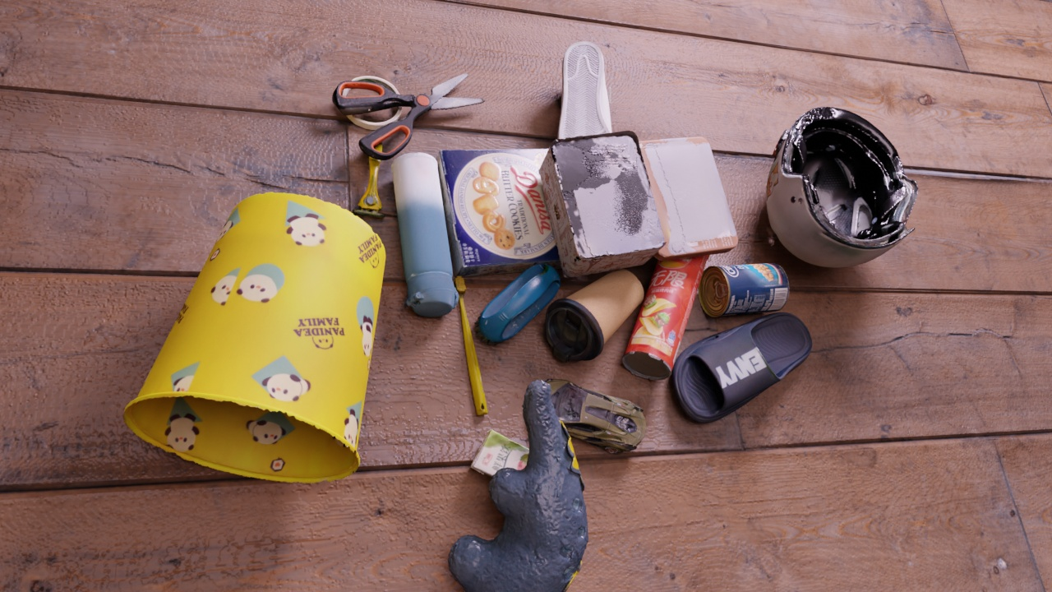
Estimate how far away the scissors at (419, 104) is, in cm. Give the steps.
Edge pixels: (332, 101), (482, 101)
Actual size parallel to the image plane ≈ 21.4 cm
Apparent size = 482 - 332 = 150 px
Focal length ≈ 750 px
Distance from the camera = focal length · actual size / apparent size = 750 · 21.4 / 150 = 107.0 cm
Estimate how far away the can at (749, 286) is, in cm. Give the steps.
Edge pixels: (698, 293), (789, 286)
Actual size parallel to the image plane ≈ 13.6 cm
Apparent size = √((789 - 698)² + (293 - 286)²) = 91 px
Distance from the camera = focal length · actual size / apparent size = 750 · 13.6 / 91 = 112.1 cm
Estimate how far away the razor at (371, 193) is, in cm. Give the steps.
Edge pixels: (379, 160), (363, 215)
Actual size parallel to the image plane ≈ 7.8 cm
Apparent size = √((379 - 363)² + (215 - 160)²) = 57 px
Distance from the camera = focal length · actual size / apparent size = 750 · 7.8 / 57 = 102.6 cm
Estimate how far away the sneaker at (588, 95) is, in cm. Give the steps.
Edge pixels: (578, 41), (587, 135)
Actual size parallel to the image plane ≈ 14.3 cm
Apparent size = √((587 - 578)² + (135 - 41)²) = 94 px
Distance from the camera = focal length · actual size / apparent size = 750 · 14.3 / 94 = 114.1 cm
